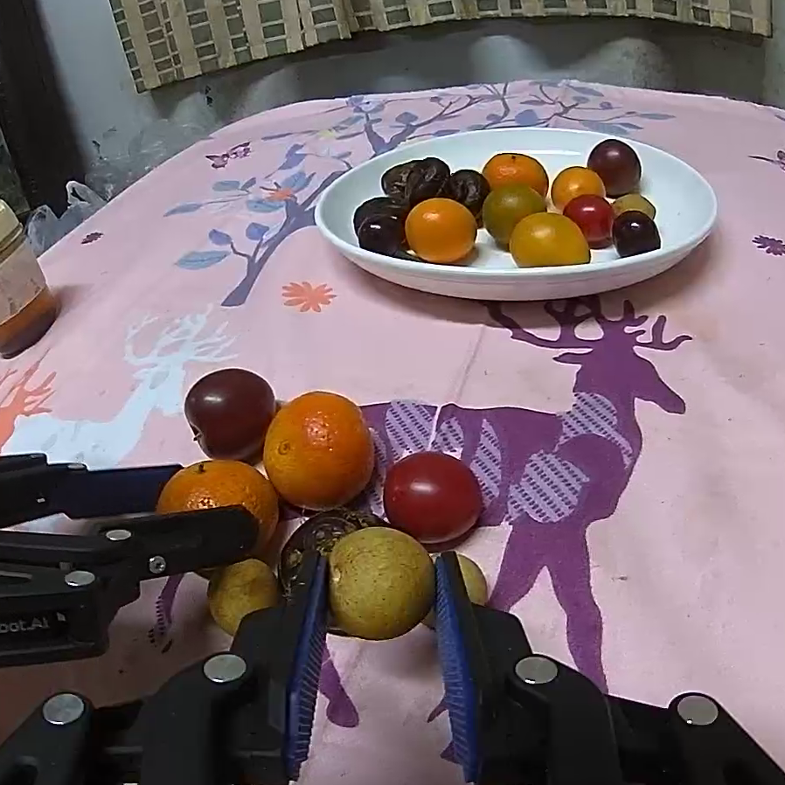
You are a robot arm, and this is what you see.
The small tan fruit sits 109 millimeters from the camera.
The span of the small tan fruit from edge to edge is 22 millimeters.
